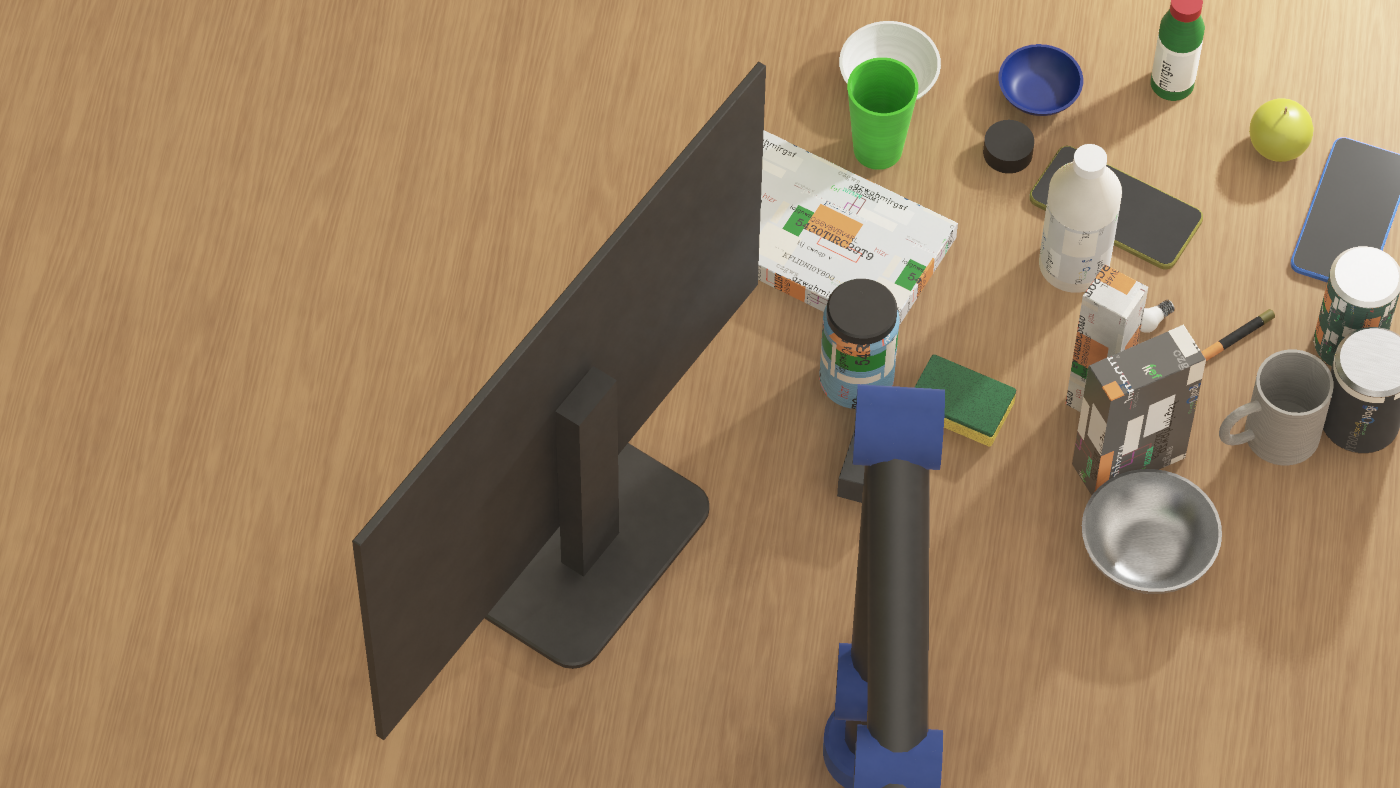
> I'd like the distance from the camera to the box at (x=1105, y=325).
About 386 centimeters.
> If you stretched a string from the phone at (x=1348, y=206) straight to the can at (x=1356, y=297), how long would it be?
It's about 21 centimeters.
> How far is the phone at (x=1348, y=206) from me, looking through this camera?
The camera is 411 centimeters from the phone at (x=1348, y=206).
